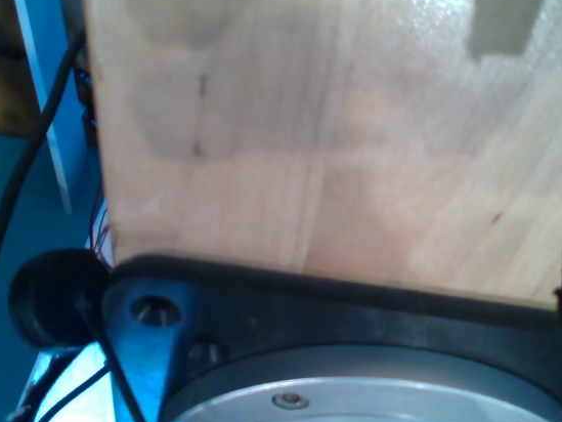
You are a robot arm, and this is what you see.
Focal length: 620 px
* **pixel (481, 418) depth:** 5.8 inches
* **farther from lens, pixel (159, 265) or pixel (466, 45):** pixel (159, 265)
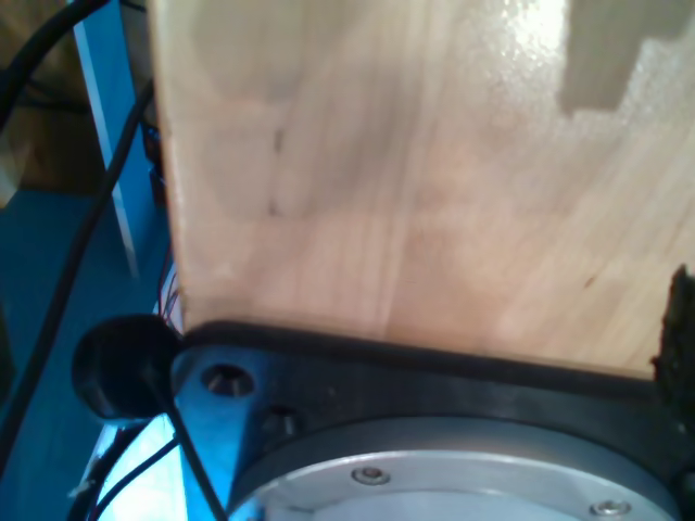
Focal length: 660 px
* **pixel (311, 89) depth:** 3.7 inches
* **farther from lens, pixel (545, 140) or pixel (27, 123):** pixel (27, 123)
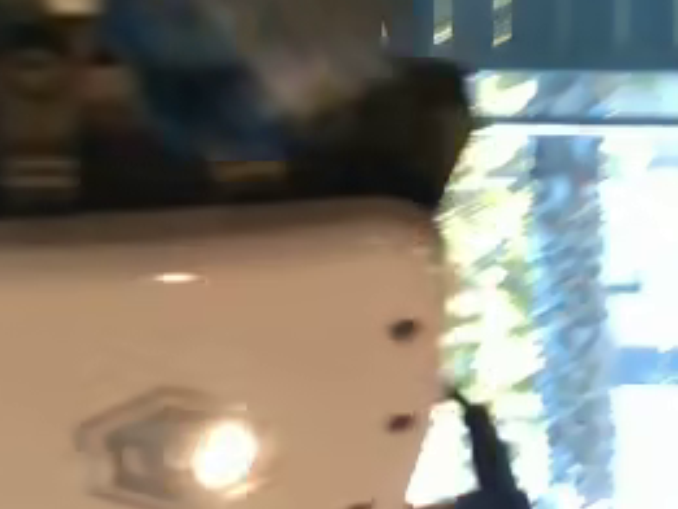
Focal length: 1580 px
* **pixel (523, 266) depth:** 104.4 inches
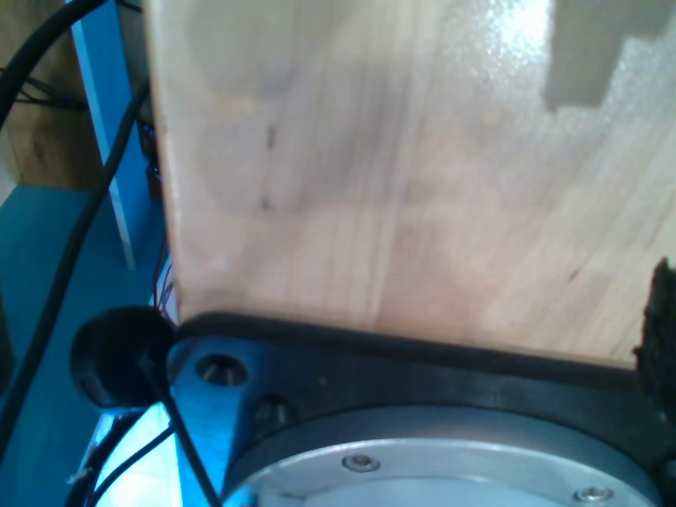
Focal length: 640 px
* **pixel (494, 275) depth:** 4.6 inches
